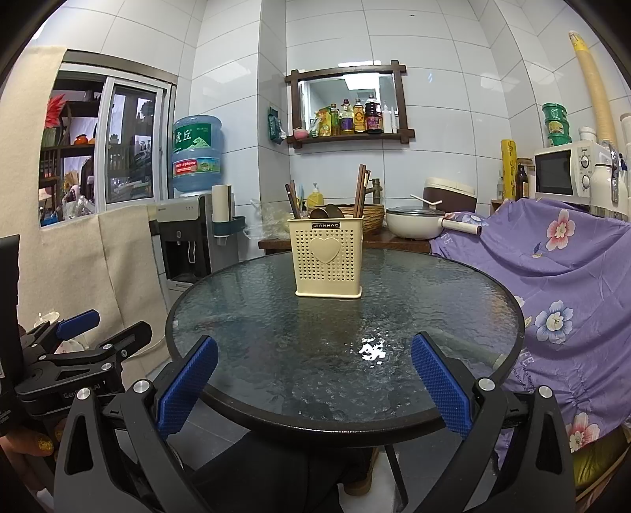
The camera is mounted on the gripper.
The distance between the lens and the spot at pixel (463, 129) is 1086 mm.
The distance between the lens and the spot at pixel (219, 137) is 1033 mm.
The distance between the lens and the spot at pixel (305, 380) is 255 mm.
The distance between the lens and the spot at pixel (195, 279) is 1075 mm.
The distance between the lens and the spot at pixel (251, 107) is 1015 mm.
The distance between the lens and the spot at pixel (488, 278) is 511 mm.
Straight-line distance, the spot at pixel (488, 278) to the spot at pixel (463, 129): 1122 mm.
